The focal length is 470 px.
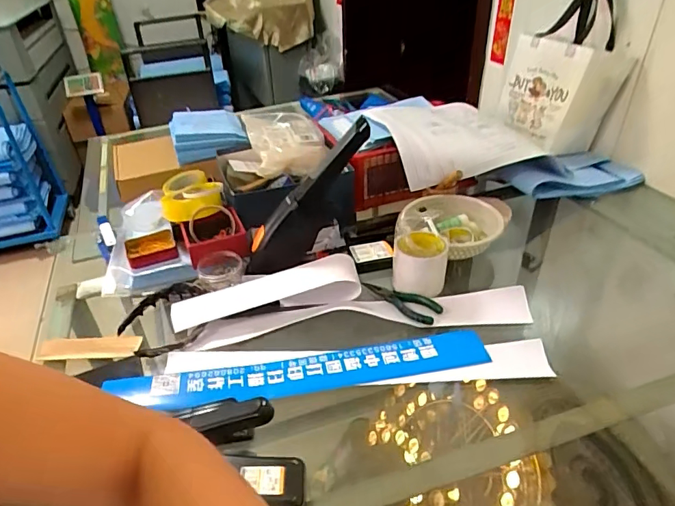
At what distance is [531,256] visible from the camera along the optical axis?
157.2 centimetres

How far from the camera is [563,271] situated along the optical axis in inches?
63.02

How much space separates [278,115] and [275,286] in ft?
1.964

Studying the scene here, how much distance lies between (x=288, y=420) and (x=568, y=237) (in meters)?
1.033

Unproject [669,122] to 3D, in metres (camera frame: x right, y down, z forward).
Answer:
(0.755, -0.300, 1.144)

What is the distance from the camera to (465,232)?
0.993 metres

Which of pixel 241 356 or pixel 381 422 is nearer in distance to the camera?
pixel 241 356

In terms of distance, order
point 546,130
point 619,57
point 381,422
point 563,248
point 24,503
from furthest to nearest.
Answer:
point 563,248 > point 381,422 > point 546,130 > point 619,57 > point 24,503

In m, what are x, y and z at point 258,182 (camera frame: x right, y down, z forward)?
(-0.184, -0.164, 1.085)

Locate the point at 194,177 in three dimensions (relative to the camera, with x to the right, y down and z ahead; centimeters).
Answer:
(-33.6, -17.7, 108.3)

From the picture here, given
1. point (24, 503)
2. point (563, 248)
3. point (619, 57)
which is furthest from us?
point (563, 248)

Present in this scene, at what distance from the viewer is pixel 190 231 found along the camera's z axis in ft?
3.138

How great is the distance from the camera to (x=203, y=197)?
0.930 meters

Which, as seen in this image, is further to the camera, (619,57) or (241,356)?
(619,57)

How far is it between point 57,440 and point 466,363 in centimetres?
61.4

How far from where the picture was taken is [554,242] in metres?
1.533

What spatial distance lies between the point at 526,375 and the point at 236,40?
2462 millimetres

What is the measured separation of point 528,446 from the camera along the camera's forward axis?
2.101 ft

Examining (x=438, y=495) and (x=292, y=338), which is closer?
(x=292, y=338)

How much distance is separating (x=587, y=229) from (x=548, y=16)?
26.65 inches

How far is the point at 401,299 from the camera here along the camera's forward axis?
86.9 cm

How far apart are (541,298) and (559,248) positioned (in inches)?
9.32

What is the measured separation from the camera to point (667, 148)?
3.751 ft
